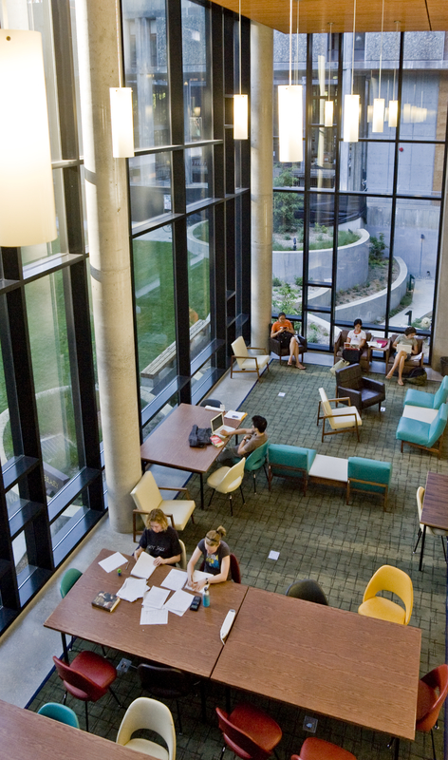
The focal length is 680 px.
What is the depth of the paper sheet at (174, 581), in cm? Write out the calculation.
Endpoints: (165, 577), (185, 583)
Real size ≈ 18.5 cm
Size in pixels = √((185 - 165)² + (583 - 577)²) = 21 px
Distance = focal length × real size / size in pixels = 680 × 18.5 / 21 = 599.0 cm
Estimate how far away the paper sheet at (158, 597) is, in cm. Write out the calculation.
Endpoints: (144, 594), (165, 601)
Real size ≈ 18.7 cm
Size in pixels = √((165 - 144)² + (601 - 594)²) = 22 px
Distance = focal length × real size / size in pixels = 680 × 18.7 / 22 = 578.0 cm
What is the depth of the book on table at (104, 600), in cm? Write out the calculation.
Endpoints: (95, 597), (117, 605)
Real size ≈ 20.0 cm
Size in pixels = √((117 - 95)² + (605 - 597)²) = 23 px
Distance = focal length × real size / size in pixels = 680 × 20.0 / 23 = 591.3 cm
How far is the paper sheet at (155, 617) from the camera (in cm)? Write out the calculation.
Endpoints: (140, 616), (168, 617)
Real size ≈ 22.7 cm
Size in pixels = √((168 - 140)² + (617 - 616)²) = 28 px
Distance = focal length × real size / size in pixels = 680 × 22.7 / 28 = 551.3 cm
